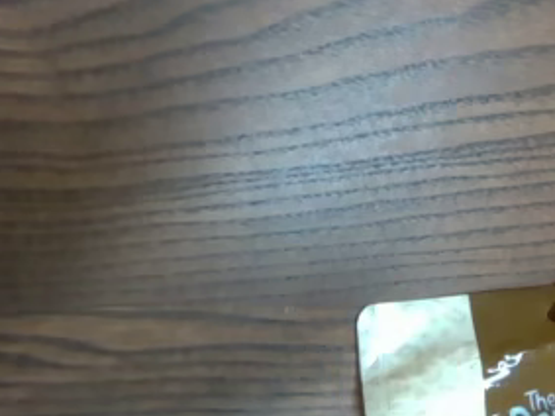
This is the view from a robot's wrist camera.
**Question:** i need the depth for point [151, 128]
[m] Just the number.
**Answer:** 0.220

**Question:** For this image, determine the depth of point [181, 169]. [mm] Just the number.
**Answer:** 222

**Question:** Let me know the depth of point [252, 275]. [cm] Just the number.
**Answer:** 22.6

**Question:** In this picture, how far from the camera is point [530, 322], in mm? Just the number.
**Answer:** 228

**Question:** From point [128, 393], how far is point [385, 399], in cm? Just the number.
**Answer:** 8.9

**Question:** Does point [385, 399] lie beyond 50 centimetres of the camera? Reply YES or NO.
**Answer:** NO.

